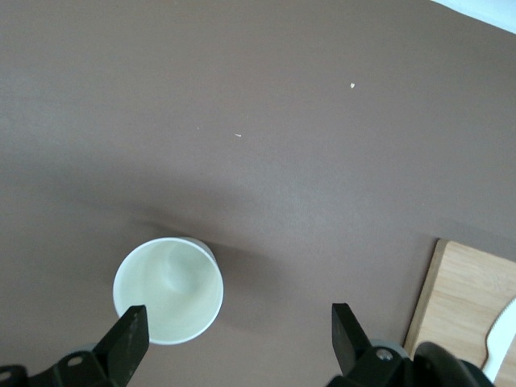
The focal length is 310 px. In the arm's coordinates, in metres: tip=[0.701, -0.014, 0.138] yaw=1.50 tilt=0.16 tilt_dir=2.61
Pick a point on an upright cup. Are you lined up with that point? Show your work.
Upright cup: at (168, 290)
Spot straight below the gripper: (237, 260)
Error right in the image ≈ -0.065 m
Error up in the image ≈ -0.027 m
Image right, in the arm's axes = (cos(yaw), sin(yaw)) = (cos(1.50), sin(1.50)) = (0.071, 0.997)
Image up, in the arm's axes = (-sin(yaw), cos(yaw)) = (-0.997, 0.071)
Move = error right · image right + error up · image up = -0.065 · (0.071, 0.997) + (-0.027) · (-0.997, 0.071) = (0.022, -0.067) m
New position = tip + move = (0.701, -0.014) + (0.022, -0.067) = (0.723, -0.081) m
Length of the move = √(0.022² + (-0.067)²) = 0.071 m
Lined up (within 0.02 m)? 0.071 ≥ 0.02, so no
